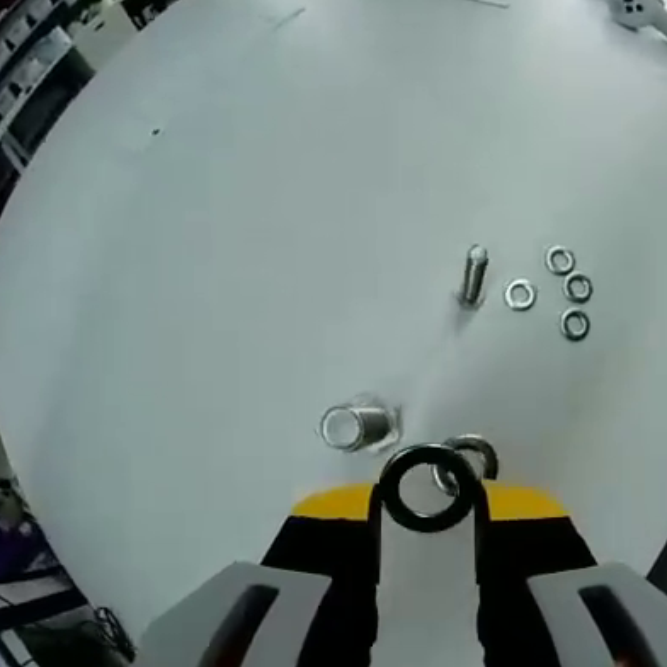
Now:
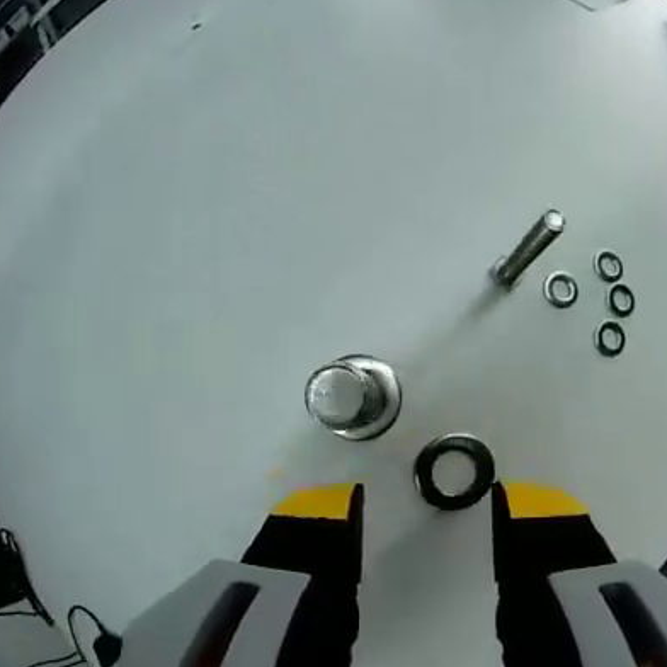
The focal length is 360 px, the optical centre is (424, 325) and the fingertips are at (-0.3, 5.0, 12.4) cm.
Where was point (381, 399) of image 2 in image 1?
[384, 424]
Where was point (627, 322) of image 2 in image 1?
[588, 306]
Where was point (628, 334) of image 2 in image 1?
[592, 317]
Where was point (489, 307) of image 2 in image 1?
[460, 325]
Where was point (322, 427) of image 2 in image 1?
[344, 454]
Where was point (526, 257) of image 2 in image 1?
[473, 283]
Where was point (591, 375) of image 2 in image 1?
[564, 362]
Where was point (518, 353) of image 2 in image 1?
[494, 358]
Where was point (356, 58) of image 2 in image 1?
[300, 124]
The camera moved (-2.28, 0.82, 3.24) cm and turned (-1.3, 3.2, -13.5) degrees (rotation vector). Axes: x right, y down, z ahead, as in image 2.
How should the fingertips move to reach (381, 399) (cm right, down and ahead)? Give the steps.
Same point in image 1: (384, 424)
Lens distortion: small
With the camera's turn undone = (384, 424) rotated by (1.3, -3.2, 13.5) degrees = (343, 402)
Shift in x = 343 - 381 = -38 px
Pixels from centre = 343 - 424 = -81 px
Depth = (focal length × move right - pixels from centre × move ahead) / shift = (360 × (-2.28) - (-81) × 3.24) / (-38) = (-820.8 - (-262.44)) / (-38) = -558.36 / (-38) = 14.7 cm
Right of the camera = (x - centre x) × depth / focal length = (381 - 424) × 14.7 / 360 = -1.8 cm
Down from the camera = (y - centre y) × depth / focal length = (399 - 325) × 14.7 / 360 = 3.0 cm
From the fingertips = (right, down, depth) - fingertips = (-1.8, 3.0, 14.7) - (-0.3, 5.0, 12.4) = (-1.5, -2.0, 2.3) cm
Between the fingers? no
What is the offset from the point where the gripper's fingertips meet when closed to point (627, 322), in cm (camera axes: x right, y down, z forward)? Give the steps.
Same point in image 1: (588, 306)
Lens distortion: too large to triangulate
Depth by eye ≈ 17.8 cm
Right of the camera ≈ 11.2 cm
Down from the camera ≈ -0.2 cm
From the fingertips = (right, down, depth) - fingertips = (11.2, -0.2, 17.8) - (-0.3, 5.0, 12.4) = (11.5, -5.2, 5.4) cm
Between the fingers? no
